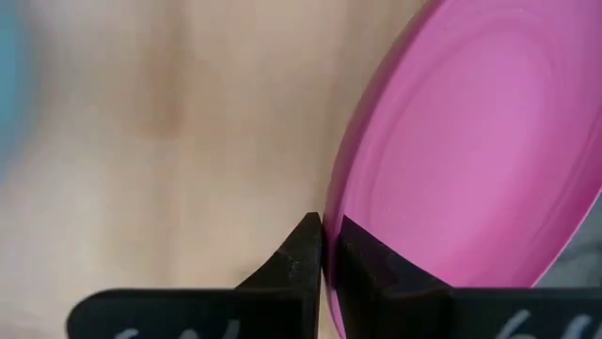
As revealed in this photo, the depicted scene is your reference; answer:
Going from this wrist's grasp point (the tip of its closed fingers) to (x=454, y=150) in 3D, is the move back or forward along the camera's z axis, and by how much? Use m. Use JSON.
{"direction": "forward", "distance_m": 0.031}

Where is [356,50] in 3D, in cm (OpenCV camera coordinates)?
(4.6, -9.6, 24.2)

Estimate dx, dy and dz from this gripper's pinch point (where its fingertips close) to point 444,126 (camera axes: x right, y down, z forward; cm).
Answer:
(5.3, -3.8, 2.3)

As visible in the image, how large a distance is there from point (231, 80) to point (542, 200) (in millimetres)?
206

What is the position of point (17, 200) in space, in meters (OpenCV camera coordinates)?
(-0.151, 0.015, 0.161)

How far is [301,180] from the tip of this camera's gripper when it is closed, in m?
0.14

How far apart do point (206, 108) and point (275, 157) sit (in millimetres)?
62

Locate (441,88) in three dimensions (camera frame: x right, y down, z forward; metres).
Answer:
(0.058, -0.034, 0.123)

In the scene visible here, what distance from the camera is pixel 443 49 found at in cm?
11.3

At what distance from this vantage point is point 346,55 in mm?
238

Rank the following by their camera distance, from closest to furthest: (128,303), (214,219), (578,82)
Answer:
(128,303)
(578,82)
(214,219)

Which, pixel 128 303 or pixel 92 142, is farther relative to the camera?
pixel 92 142

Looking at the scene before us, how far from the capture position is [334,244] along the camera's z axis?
3.57 inches

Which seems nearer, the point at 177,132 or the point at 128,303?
the point at 128,303

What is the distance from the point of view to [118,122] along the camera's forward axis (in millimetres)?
174

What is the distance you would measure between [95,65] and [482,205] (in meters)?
0.22

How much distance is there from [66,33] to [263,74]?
109 mm

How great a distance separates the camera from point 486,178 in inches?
6.19

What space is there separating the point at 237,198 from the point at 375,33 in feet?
0.56

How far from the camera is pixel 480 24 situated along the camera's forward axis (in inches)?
4.53

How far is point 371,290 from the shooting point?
6.4 cm

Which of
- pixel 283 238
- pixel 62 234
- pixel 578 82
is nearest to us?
pixel 578 82

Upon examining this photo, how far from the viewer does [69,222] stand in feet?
0.58

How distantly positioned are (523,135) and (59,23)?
24.2cm

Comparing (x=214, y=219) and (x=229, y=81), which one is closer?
(x=229, y=81)

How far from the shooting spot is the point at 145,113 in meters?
0.18

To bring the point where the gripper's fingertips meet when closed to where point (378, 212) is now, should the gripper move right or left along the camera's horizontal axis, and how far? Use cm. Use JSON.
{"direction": "right", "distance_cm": 2.4}
